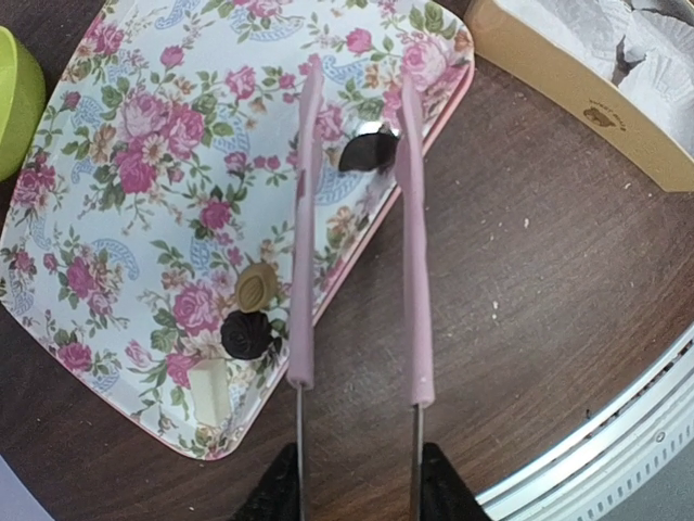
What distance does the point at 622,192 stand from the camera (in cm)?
19.2

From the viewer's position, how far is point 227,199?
18.2 cm

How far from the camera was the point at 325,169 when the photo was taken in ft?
0.59

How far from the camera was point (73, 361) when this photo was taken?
7.29 inches

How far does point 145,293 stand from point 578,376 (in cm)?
28.1

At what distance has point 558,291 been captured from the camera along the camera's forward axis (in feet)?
0.66

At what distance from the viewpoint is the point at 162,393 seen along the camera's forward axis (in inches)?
7.89

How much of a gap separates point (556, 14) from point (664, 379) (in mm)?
280

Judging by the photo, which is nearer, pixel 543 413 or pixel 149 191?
pixel 149 191

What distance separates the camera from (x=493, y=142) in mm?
187

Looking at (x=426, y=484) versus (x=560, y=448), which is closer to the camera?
(x=426, y=484)

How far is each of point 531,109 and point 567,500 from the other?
0.30 meters

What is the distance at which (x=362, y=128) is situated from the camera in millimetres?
178

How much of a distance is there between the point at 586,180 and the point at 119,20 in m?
0.31

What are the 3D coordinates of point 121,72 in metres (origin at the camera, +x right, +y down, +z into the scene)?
(-0.142, -0.120, 0.168)

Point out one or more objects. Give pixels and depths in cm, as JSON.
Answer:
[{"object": "dark chocolate", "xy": [369, 152], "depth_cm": 17.1}, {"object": "floral tray", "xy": [120, 65], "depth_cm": 16.7}]

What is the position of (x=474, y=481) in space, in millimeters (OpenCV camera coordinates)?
(84, 149, 221)
